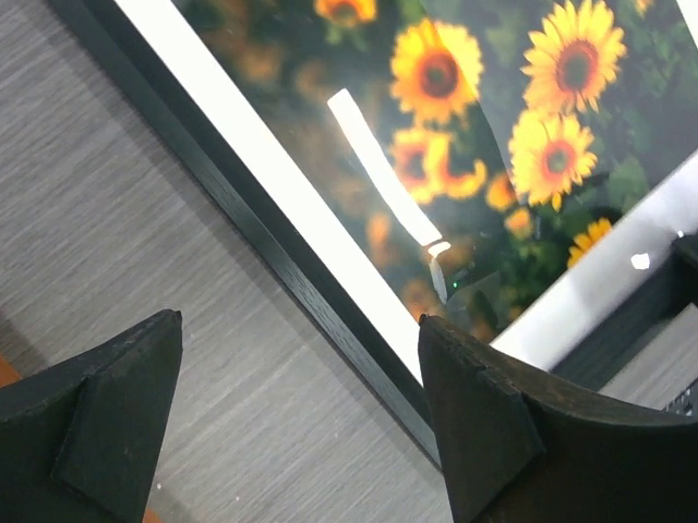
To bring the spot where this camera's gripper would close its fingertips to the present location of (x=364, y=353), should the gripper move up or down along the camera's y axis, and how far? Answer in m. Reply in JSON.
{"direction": "down", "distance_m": 0.034}

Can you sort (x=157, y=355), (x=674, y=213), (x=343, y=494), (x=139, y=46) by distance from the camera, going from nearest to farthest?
1. (x=157, y=355)
2. (x=139, y=46)
3. (x=343, y=494)
4. (x=674, y=213)

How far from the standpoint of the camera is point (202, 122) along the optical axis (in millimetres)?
229

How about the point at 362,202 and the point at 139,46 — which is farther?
the point at 362,202

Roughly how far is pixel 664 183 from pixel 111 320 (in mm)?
354

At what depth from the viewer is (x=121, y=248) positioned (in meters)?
0.229

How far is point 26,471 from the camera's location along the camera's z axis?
6.2 centimetres

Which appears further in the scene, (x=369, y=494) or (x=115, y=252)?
(x=369, y=494)

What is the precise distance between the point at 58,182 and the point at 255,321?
0.399 feet

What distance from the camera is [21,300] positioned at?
216 millimetres

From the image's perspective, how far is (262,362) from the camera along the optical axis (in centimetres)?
26.1

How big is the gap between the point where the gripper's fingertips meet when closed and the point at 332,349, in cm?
13.1

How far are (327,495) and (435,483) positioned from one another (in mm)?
74

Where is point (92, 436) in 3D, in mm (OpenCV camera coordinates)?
(-47, 32, 82)

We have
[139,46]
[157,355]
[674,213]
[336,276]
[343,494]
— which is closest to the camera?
[157,355]

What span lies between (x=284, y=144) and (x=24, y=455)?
20.5 cm

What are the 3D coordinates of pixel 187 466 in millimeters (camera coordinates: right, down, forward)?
(-91, 115, 255)

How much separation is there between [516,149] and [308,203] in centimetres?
13.2

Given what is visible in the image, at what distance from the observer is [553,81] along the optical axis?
0.957ft

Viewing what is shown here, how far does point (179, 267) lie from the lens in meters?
0.239

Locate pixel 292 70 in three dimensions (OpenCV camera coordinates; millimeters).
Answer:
(-29, -99, 243)

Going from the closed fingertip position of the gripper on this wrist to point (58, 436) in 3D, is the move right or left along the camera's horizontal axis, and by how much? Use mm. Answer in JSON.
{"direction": "left", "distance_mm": 30}

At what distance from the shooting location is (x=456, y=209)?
283mm

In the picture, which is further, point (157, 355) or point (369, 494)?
point (369, 494)

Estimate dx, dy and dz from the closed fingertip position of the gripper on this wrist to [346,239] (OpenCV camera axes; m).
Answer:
(0.014, -0.031, 0.115)

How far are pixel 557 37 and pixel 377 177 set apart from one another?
5.46 inches

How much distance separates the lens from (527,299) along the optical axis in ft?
1.012
